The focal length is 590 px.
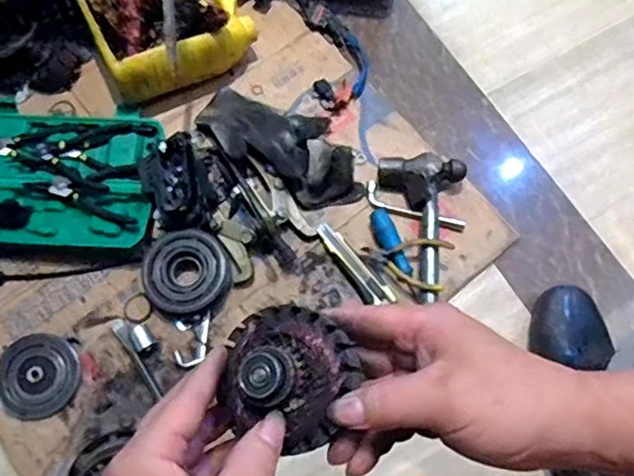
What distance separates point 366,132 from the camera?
2.890 ft

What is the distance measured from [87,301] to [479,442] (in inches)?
25.49

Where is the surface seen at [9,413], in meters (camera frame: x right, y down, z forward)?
(-0.386, 0.221, 0.738)

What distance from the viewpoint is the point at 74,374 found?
2.491 feet

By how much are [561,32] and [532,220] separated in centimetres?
33.2

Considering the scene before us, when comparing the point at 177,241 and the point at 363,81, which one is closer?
the point at 177,241

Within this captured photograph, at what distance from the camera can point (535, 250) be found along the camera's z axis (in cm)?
82.7

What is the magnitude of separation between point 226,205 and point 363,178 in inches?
7.91

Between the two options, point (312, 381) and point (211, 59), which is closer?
point (312, 381)

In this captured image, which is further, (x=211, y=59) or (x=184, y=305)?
(x=211, y=59)

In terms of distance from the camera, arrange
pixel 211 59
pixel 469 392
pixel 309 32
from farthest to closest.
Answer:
1. pixel 309 32
2. pixel 211 59
3. pixel 469 392

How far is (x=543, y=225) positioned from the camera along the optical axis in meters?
0.84

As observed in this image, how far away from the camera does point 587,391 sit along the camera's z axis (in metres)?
0.29

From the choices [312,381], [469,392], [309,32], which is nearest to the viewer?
[469,392]

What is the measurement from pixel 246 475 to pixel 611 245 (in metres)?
0.73

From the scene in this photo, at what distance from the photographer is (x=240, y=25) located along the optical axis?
85.8 centimetres

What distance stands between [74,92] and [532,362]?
0.83 m

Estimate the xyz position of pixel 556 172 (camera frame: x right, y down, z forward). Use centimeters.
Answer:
(35.4, -9.7, 86.7)

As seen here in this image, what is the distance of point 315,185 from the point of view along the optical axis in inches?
31.76

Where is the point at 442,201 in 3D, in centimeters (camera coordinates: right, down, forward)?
(18.1, -5.2, 84.2)

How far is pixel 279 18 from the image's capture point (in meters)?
0.94

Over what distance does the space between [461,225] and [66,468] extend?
1.851 ft

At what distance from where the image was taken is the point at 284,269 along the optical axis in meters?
0.80
